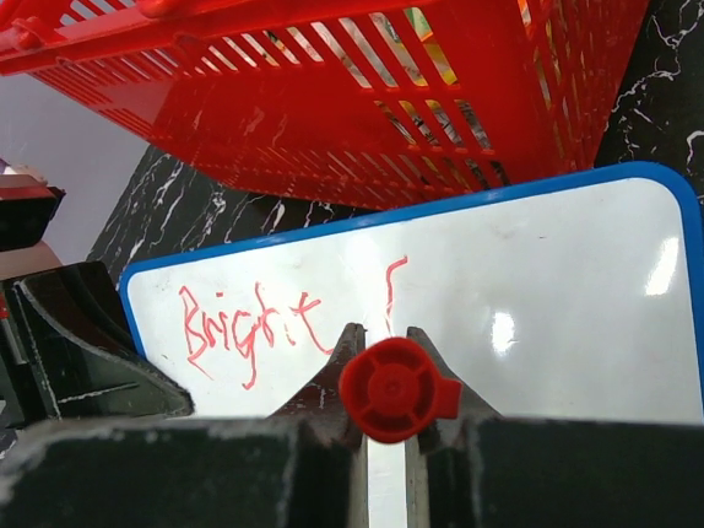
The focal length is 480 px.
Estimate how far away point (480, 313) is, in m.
0.201
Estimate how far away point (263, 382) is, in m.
0.260
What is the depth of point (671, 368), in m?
0.172
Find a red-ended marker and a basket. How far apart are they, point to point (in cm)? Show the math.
Red-ended marker: at (394, 389), depth ≈ 7.7 cm
Basket: at (377, 93), depth ≈ 21.9 cm
Offset in the image plane ≈ 10.2 cm
Depth offset = 21.9 − 7.7 = 14.2 cm
Total distance = √(offset in the image plane² + depth offset²) = √(10.2² + 14.2²) = 17.5 cm
